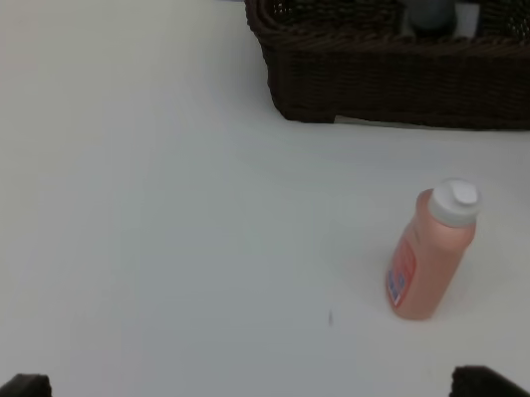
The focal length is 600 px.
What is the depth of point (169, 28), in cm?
61.6
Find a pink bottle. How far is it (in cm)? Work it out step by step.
Pixel: (430, 257)
Endpoints: (402, 235), (461, 261)
Size in pixels = sqrt((461 - 402)^2 + (261 - 235)^2) = 64 px
Actual size: about 3.9 cm
Distance from the camera = focal length * actual size / size in pixels = 600 * 3.9 / 64 = 36.6 cm
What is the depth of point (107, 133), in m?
0.52
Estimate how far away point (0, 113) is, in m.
0.53
